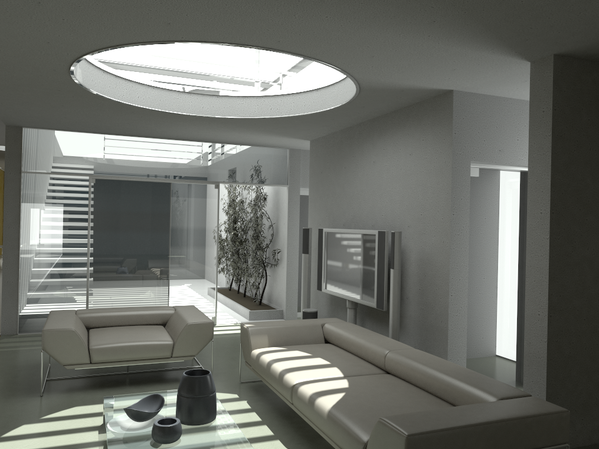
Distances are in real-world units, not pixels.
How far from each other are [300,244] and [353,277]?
290cm

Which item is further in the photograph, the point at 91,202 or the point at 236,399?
the point at 91,202

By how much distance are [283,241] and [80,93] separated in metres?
4.13

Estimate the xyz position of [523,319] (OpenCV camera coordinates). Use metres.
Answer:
(2.15, 0.91, 5.03)

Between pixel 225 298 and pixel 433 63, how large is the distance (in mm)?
6673

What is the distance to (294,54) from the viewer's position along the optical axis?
363 cm

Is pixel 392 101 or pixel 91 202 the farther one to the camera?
pixel 91 202

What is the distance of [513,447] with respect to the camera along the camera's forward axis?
8.47ft

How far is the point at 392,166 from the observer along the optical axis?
5.39m

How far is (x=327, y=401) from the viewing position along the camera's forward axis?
3.23m

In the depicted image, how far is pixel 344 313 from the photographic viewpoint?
6321 mm

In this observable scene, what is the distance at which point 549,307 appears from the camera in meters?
3.53

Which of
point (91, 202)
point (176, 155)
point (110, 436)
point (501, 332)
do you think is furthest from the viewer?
point (176, 155)

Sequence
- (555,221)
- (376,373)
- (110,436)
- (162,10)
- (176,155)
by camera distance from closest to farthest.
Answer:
(162,10) → (110,436) → (555,221) → (376,373) → (176,155)

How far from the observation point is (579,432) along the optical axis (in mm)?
3651

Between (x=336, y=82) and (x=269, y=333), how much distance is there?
2.53 metres

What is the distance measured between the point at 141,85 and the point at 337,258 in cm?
283

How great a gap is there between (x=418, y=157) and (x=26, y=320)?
5.40m

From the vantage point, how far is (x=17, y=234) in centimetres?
679

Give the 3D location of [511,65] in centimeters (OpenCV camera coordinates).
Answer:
(154, -116, 379)

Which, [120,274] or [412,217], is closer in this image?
[412,217]

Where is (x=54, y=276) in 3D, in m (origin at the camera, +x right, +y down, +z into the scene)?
(-3.25, 0.69, 6.96)

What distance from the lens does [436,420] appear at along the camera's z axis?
253 cm
